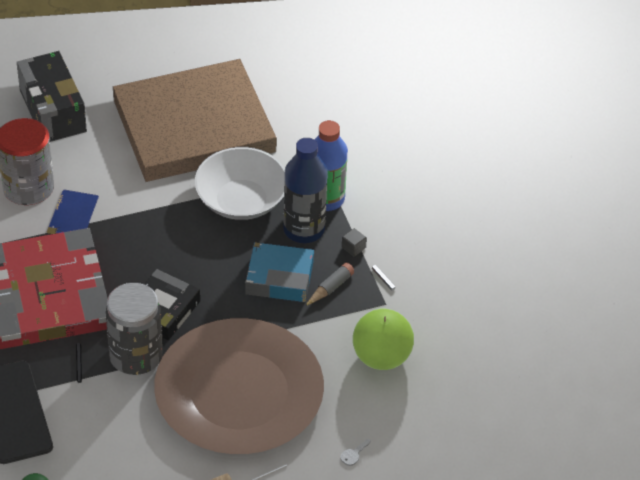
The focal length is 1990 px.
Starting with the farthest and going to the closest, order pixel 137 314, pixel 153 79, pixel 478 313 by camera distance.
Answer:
pixel 153 79 > pixel 478 313 > pixel 137 314

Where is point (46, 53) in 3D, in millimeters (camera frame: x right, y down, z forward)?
(-419, -286, 3057)

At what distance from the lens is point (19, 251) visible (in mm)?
2757

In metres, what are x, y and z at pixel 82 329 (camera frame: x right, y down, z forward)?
(-0.320, 0.121, 2.690)

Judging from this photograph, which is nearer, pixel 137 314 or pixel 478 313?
pixel 137 314

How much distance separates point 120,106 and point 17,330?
0.436 m

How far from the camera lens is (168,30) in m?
3.098

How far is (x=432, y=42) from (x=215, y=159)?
43.9 centimetres

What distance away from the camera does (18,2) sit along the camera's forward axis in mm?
4479

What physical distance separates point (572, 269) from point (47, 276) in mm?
731

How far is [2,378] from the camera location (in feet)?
8.642

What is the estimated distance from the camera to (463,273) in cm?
278.9

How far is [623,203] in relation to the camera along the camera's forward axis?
2.885 metres

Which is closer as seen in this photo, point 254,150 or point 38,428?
point 38,428

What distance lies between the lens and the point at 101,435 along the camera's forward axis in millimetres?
2589

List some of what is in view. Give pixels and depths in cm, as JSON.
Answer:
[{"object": "plate", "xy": [239, 386], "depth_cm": 264.2}, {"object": "key", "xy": [353, 454], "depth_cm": 257.6}]

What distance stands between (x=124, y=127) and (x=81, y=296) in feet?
1.139

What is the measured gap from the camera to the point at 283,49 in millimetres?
3078
